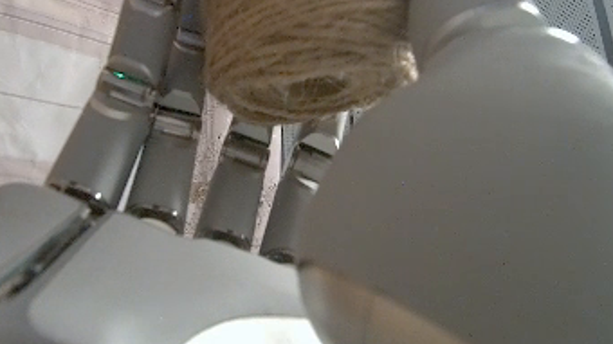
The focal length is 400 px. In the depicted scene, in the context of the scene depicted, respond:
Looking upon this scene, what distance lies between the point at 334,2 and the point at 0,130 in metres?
0.54

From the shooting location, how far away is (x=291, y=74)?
9.4 cm

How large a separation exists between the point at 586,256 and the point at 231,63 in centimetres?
7.6

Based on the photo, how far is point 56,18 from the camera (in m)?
0.52

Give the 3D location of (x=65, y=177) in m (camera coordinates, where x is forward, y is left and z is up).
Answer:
(0.085, 0.055, -0.001)

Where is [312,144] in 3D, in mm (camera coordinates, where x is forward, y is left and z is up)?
(132, -1, 8)

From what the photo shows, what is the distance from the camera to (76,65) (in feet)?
1.76

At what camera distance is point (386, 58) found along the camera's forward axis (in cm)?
9.8

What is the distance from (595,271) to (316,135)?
8.9cm

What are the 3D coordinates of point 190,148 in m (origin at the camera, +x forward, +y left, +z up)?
(0.114, 0.034, 0.006)

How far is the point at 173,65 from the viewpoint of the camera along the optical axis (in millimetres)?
112

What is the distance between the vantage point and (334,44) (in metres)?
0.09

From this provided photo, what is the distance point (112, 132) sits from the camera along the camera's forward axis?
9.3 cm

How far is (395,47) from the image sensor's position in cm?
9.7

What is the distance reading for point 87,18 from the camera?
0.55 m
